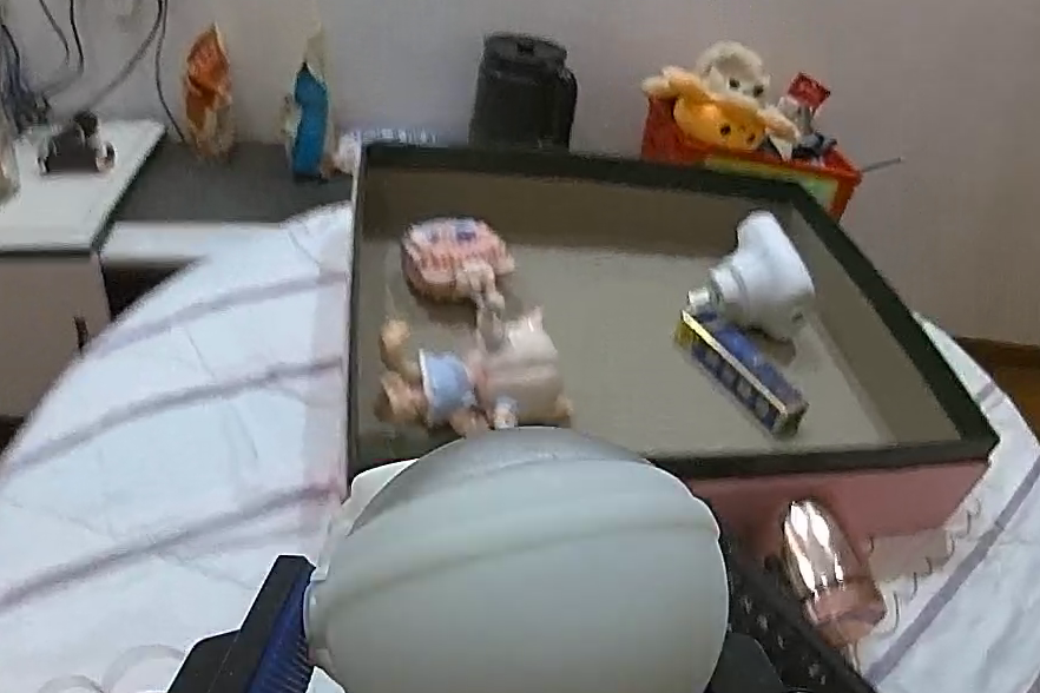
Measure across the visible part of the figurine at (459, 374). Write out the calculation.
Physical size ~ 7.3 cm
Edges: (382, 380), (559, 368)
Size in pixels = sqrt((559 - 382)**2 + (380 - 368)**2) = 177 px
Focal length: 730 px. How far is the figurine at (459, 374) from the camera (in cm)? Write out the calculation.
Depth = focal length * physical size / size in pixels = 730 * 7.3 / 177 = 30.1 cm
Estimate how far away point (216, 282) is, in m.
0.373
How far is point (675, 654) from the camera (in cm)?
7.0
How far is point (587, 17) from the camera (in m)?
1.096
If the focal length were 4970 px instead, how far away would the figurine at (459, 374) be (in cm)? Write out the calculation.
Depth = focal length * physical size / size in pixels = 4970 * 7.3 / 177 = 205.0 cm
